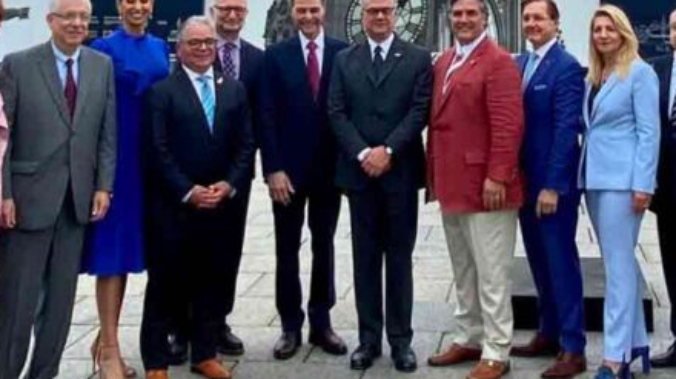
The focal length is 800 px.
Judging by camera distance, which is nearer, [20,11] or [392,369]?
[392,369]

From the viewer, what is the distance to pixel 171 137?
476 cm

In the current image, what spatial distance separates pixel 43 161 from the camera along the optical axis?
4320 millimetres

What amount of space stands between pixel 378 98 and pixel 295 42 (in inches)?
29.9

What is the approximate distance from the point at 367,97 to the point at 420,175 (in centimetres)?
60

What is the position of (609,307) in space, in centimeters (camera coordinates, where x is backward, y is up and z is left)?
(-466, -70, -160)

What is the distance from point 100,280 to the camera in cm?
476

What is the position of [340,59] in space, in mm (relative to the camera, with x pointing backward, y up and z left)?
(-5135, 820, -17)

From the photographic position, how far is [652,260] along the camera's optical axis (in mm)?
8275

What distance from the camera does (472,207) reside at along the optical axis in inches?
190

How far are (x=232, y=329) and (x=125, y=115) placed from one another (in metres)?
2.01

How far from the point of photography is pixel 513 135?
4672 millimetres

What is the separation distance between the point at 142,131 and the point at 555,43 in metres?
2.54

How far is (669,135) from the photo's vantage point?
4.89 m

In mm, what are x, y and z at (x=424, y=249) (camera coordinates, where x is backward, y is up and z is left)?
(-8937, -671, -972)

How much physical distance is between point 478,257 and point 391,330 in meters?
0.74

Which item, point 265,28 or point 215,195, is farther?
point 265,28

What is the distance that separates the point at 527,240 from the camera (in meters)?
5.16

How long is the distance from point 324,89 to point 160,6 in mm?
29399

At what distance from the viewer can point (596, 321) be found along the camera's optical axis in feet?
18.9

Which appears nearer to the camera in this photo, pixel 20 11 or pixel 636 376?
pixel 636 376
